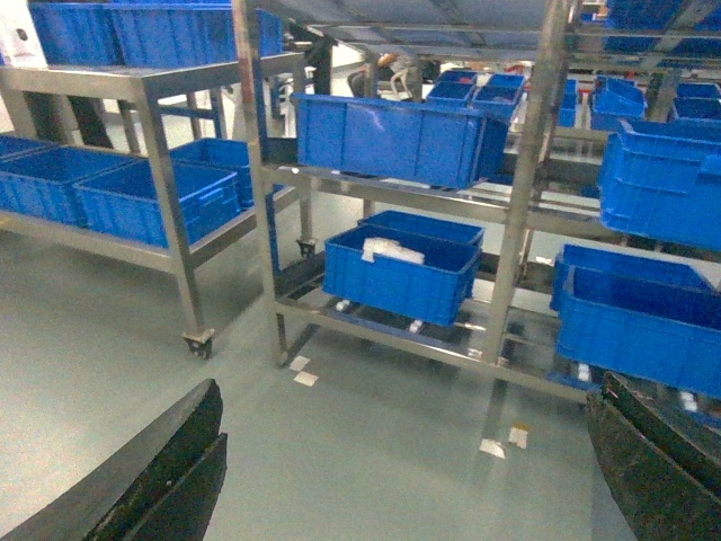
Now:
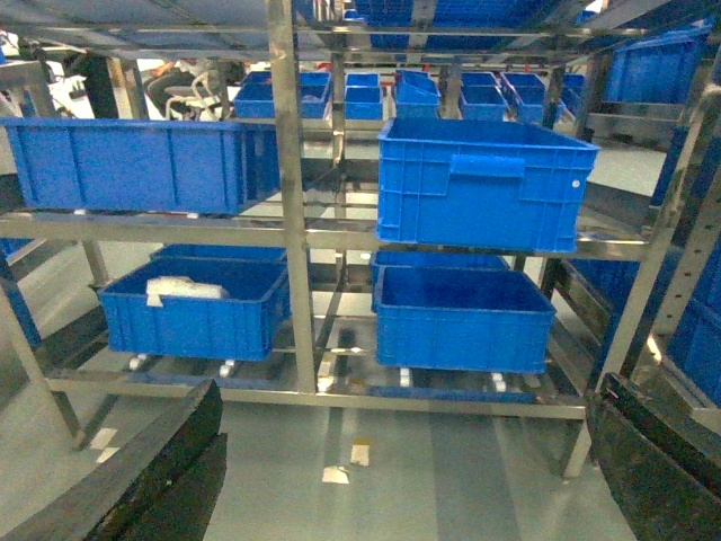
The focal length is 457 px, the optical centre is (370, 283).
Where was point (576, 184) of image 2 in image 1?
out of view
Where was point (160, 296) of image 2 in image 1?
[373, 254]
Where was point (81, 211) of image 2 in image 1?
[337, 171]
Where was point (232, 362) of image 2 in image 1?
[420, 322]
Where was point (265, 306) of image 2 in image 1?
[460, 278]
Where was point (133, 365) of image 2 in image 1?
[339, 307]
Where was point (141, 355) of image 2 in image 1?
[345, 300]
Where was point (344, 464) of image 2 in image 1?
[501, 441]
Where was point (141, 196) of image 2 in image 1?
[387, 165]
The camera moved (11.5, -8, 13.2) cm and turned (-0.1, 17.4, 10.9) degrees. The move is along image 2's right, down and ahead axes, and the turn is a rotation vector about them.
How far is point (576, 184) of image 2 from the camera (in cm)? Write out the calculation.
Same point in image 1: out of view, so can't triangulate
Estimated depth ≈ 66.2 cm
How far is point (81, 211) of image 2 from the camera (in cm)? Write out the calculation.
Same point in image 1: (337, 171)
Lens distortion: small
Without the rotation = (337, 171) rotated by (0.1, -17.4, -10.9) degrees = (167, 184)
Parallax in x = 167 - 81 = 86 px
Pixels from centre = 167 - 370 = -203 px
Depth = (focal length * move right - pixels from centre * move ahead) / parallax = (457 * 11.5 - (-203) * 13.2) / 86 = (5255.5 - (-2679.6)) / 86 = 7935.1 / 86 = 92.3 cm
